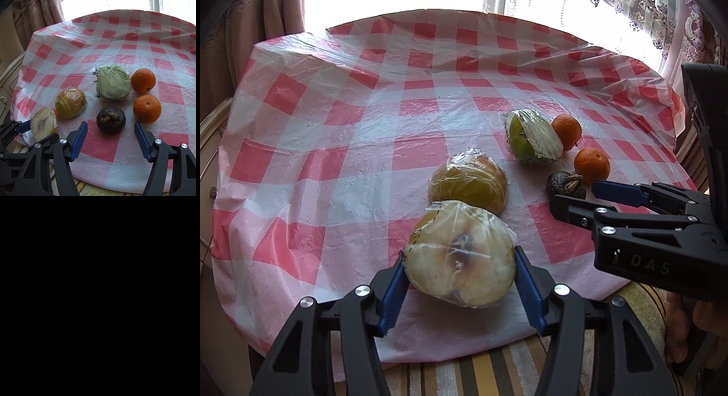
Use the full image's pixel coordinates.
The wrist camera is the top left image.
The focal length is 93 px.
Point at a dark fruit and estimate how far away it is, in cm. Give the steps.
Location: (110, 119)
Edges: (96, 120), (125, 120)
Apparent size = 125 - 96 = 29 px
Physical size: about 4.0 cm
Distance = focal length * physical size / apparent size = 93 * 4.0 / 29 = 12.8 cm
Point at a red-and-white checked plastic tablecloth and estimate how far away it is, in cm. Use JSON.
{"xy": [178, 96], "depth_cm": 15.0}
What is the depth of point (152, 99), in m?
0.116
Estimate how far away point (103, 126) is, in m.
0.119
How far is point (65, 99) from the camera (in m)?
0.139
